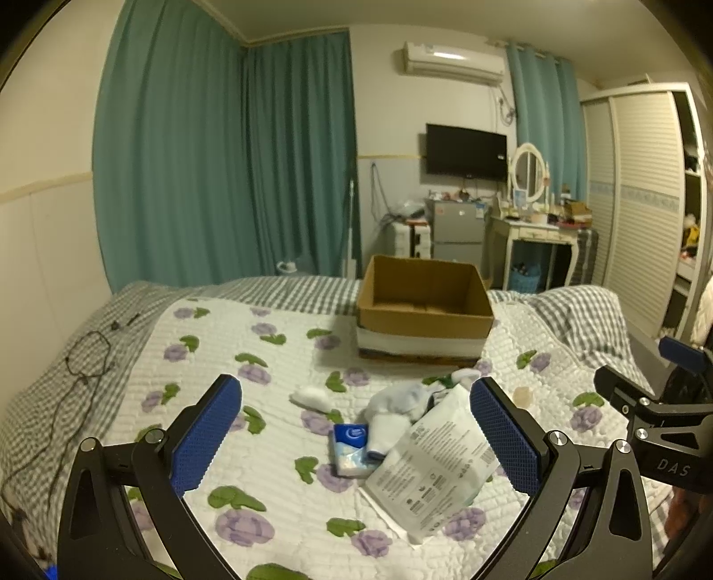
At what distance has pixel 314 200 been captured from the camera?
2103mm

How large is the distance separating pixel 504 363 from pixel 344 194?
1995mm

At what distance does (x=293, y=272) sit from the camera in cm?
167.3

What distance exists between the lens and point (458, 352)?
419mm

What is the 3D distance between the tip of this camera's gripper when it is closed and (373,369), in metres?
0.318

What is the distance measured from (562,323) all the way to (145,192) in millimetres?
1505

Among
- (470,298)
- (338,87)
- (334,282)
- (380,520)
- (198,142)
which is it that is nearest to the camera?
(380,520)

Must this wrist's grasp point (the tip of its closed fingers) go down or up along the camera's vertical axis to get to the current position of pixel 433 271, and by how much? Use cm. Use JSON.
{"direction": "up", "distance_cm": 9.2}

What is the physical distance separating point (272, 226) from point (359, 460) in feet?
7.214

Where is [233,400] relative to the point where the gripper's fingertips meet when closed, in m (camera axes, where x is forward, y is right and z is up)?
(-0.035, -0.047, -0.004)

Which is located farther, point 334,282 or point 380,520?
point 334,282

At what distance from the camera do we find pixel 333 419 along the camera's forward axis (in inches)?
13.85

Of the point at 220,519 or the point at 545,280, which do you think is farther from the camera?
the point at 545,280

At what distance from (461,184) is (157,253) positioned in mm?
2126

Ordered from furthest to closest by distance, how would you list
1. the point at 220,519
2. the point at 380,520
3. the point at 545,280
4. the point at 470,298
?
1. the point at 545,280
2. the point at 470,298
3. the point at 380,520
4. the point at 220,519

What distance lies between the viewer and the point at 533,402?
0.325 metres

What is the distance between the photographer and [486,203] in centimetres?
199.8

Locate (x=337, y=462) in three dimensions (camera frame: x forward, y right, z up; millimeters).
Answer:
(270, -18, -181)

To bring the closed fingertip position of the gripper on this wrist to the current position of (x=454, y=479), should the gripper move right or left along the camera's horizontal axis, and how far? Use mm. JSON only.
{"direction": "right", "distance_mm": 93}

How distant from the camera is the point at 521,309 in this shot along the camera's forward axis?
1.620ft

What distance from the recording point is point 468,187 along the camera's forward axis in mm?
1955

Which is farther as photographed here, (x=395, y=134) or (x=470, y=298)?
(x=395, y=134)

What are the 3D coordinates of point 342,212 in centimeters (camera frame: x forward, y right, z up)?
(217.2, -9.3, 72.2)

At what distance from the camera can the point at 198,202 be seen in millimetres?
1331

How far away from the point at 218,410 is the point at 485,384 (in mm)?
101

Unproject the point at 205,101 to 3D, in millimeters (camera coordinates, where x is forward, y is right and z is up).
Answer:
(1198, -931, 1251)

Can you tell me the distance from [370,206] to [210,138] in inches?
51.63
